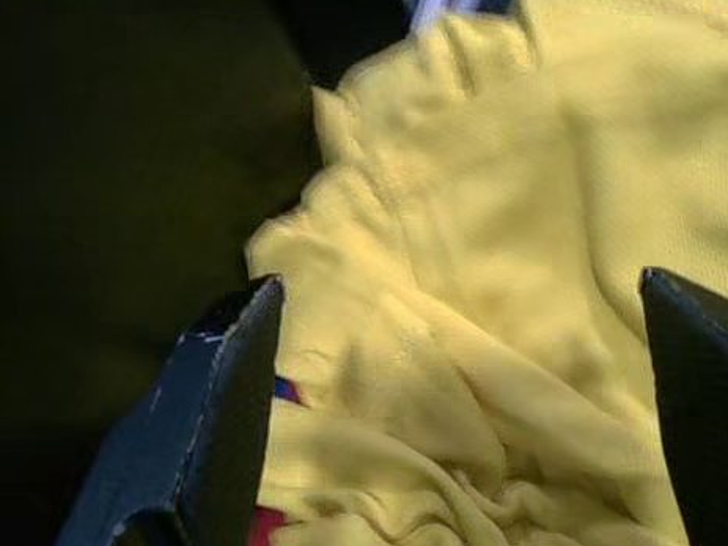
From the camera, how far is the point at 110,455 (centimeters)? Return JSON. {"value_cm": 7.1}
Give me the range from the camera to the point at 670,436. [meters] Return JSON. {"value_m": 0.096}
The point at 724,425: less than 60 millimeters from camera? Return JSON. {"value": false}
